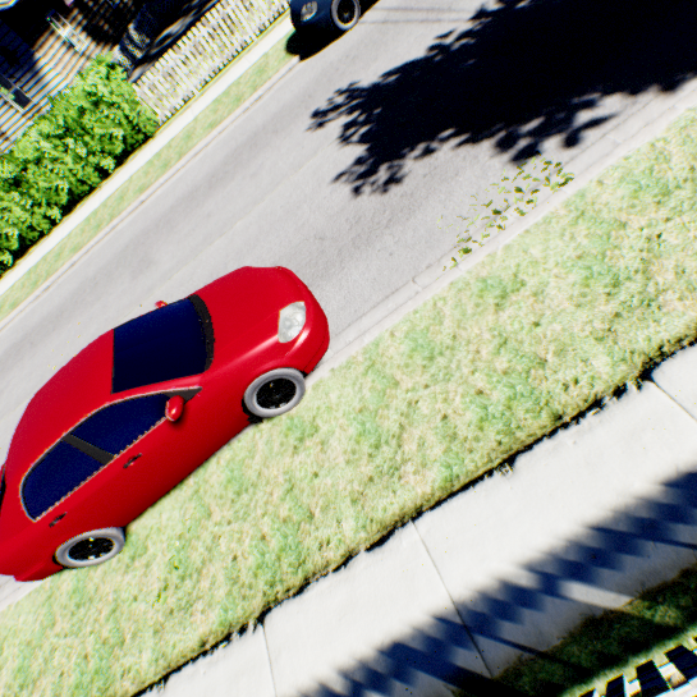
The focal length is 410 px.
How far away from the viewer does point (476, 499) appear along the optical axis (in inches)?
136

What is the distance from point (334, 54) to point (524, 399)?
31.4ft

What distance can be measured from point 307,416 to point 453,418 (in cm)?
171

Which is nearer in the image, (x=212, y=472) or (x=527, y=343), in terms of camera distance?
(x=527, y=343)

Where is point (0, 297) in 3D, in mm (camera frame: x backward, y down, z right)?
(-13417, -1678, -11429)

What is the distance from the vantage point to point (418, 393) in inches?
164

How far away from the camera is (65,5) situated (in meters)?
18.6

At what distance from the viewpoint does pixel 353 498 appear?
3988 millimetres

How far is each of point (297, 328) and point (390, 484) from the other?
6.25 ft

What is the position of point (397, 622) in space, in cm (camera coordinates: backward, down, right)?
(-331, 221, 39)

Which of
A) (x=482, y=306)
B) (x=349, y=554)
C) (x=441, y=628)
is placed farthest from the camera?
(x=482, y=306)

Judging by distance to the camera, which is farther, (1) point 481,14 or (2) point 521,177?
(1) point 481,14

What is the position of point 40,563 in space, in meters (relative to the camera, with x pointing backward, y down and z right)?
(-4.75, 2.50, -3.59)

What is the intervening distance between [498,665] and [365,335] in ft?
10.6

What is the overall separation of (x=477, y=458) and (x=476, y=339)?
3.93 ft

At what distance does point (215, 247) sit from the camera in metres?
7.96

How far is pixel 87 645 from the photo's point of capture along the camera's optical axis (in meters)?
4.77

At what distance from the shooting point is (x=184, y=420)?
4355mm

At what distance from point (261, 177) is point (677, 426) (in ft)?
26.1

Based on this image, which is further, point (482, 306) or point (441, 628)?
point (482, 306)

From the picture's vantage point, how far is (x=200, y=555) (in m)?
4.57

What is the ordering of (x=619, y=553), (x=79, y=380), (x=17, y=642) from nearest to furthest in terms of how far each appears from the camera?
1. (x=619, y=553)
2. (x=79, y=380)
3. (x=17, y=642)

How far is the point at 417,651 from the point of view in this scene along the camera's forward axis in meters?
3.14
